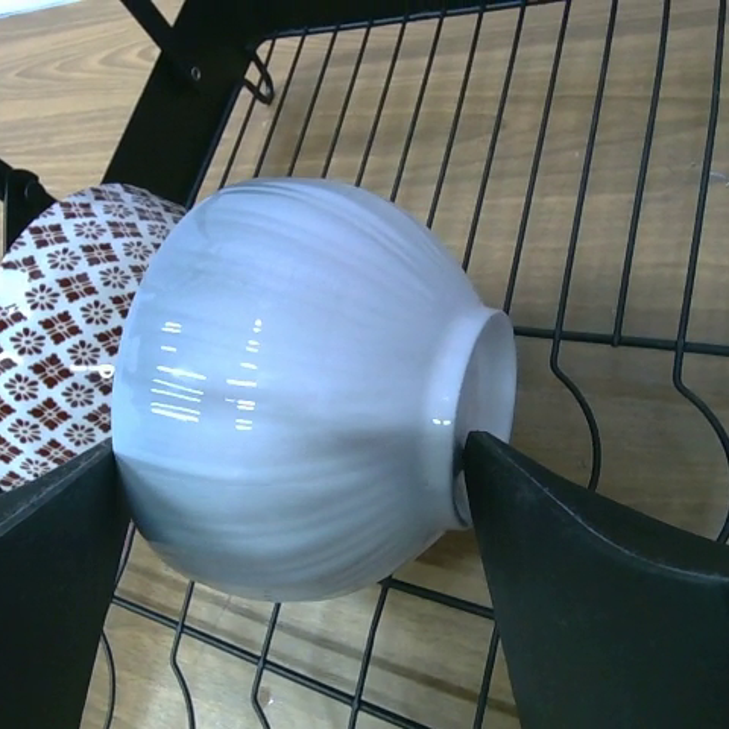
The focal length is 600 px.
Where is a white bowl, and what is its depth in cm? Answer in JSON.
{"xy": [313, 357], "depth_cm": 11.7}
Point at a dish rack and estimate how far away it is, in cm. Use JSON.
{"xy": [263, 87], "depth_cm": 32.2}
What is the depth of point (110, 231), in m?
0.167
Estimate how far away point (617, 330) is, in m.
0.193
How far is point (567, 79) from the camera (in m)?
0.252
